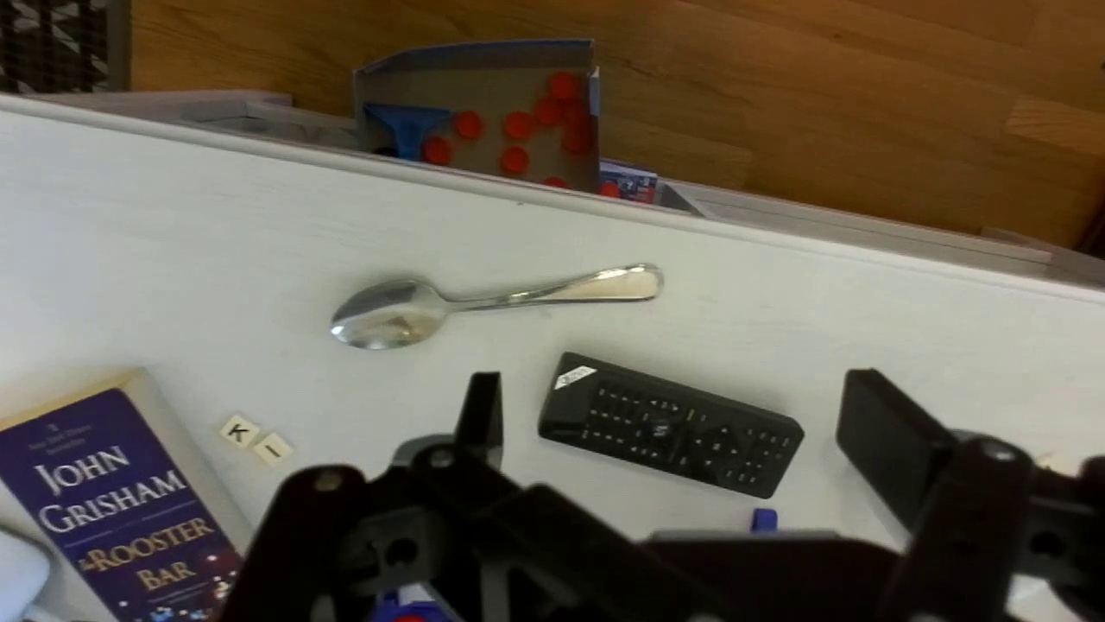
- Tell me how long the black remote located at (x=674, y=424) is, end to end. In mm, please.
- approximately 158 mm
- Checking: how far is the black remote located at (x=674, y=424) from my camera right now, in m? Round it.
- approximately 0.39 m
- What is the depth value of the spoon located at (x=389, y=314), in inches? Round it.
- approximately 14 in
